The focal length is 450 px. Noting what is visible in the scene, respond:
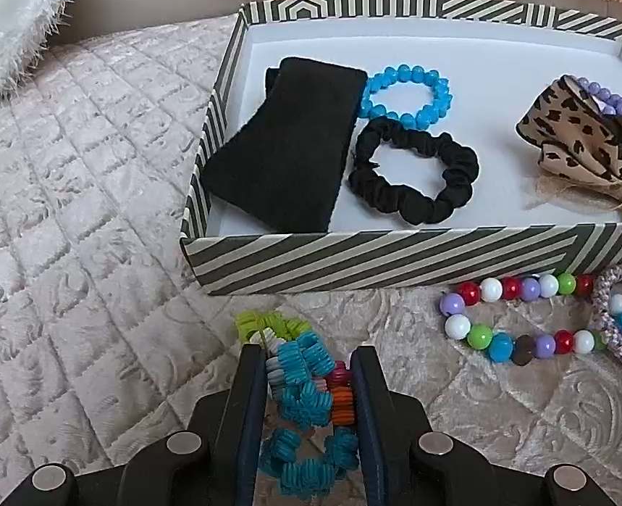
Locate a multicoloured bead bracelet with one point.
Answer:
[514,317]

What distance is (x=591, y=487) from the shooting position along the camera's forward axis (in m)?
0.061

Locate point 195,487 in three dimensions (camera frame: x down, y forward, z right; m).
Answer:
(0.042, 0.071, -0.021)

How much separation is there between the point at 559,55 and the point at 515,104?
10.4cm

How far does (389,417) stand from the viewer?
8.8 centimetres

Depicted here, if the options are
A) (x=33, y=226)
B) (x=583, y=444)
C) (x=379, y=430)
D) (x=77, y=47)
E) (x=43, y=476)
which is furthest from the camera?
(x=77, y=47)

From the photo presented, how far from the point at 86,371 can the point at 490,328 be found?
16.0 cm

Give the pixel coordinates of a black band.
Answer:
[290,143]

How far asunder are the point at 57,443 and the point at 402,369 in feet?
0.436

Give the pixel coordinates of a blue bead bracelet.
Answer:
[406, 99]

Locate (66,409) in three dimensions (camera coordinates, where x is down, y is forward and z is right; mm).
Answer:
(61, 148, -95)

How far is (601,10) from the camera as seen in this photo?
0.340m

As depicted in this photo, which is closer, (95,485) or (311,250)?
(95,485)

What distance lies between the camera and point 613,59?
292 mm

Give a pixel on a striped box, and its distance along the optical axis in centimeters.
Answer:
[485,258], 15.6 centimeters

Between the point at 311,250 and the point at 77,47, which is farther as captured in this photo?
the point at 77,47

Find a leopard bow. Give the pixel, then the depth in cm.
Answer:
(602, 156), 18.2 cm

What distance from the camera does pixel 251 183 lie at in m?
0.175

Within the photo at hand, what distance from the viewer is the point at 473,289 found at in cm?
16.3

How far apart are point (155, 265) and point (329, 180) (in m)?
0.086

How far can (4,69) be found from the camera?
0.292m

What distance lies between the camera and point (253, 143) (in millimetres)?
176

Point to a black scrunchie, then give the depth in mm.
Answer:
(413, 172), 210 mm
